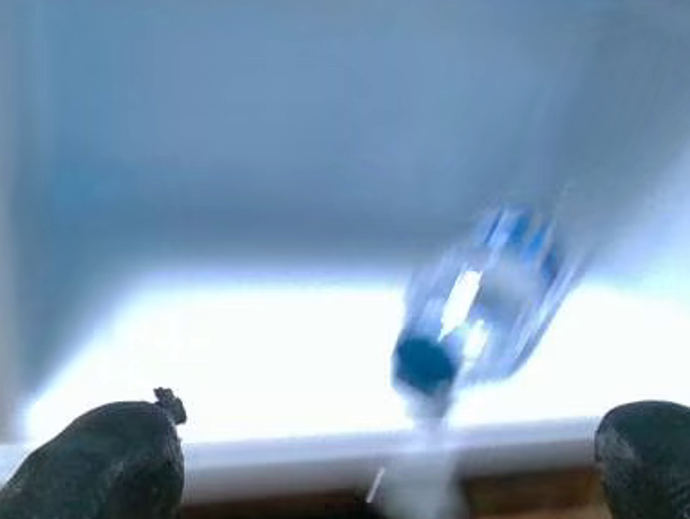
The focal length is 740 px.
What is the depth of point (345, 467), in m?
0.313
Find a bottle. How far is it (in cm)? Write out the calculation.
Location: (479, 304)
Endpoints: (437, 260), (523, 359)
Apparent size = sqrt((523 - 437)^2 + (359 - 260)^2) = 131 px
True size: about 6.7 cm
Depth = focal length * true size / apparent size = 740 * 6.7 / 131 = 37.8 cm
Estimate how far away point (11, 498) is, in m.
0.070
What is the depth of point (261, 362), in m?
0.339
